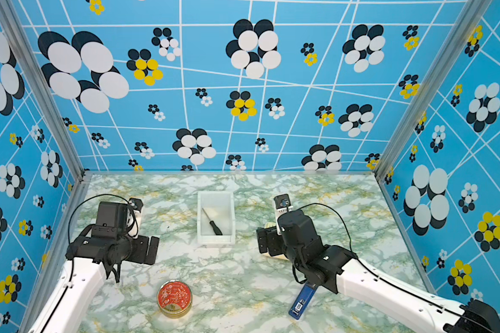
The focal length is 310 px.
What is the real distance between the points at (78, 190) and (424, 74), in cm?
123.4
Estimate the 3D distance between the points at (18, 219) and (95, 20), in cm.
59.3
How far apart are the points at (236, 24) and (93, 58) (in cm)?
42.4
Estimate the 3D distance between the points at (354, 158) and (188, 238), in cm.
71.4
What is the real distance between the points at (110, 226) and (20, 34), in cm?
62.8
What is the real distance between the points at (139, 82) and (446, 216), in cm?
100.3
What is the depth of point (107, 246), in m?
0.561
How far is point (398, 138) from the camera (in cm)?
109.7
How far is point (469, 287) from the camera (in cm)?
84.3
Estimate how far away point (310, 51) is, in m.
0.909
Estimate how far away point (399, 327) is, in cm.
85.1
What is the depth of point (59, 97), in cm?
102.0
